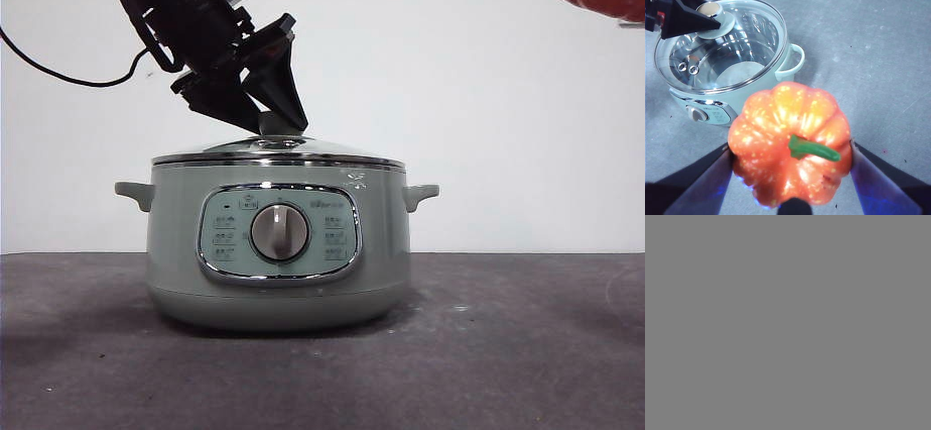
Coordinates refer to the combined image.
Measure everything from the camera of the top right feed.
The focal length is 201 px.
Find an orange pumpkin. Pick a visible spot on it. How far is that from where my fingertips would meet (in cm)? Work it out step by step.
Where the fingertips would meet: at (791, 145), depth ~ 13.4 cm
Orange pumpkin: at (779, 112), depth ~ 10.3 cm
Ahead = object depth - fingertip depth = 10.3 - 13.4 = -3.1 cm
Right of the fingertips ~ -0.6 cm
Down from the fingertips ~ -2.3 cm
Distance = sqrt(ahead**2 + right**2 + down**2) = sqrt((-3.1)**2 + (-0.6)**2 + (-2.3)**2) = 3.9 cm
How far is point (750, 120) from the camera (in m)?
0.104
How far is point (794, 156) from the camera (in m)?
0.100
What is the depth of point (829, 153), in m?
0.093
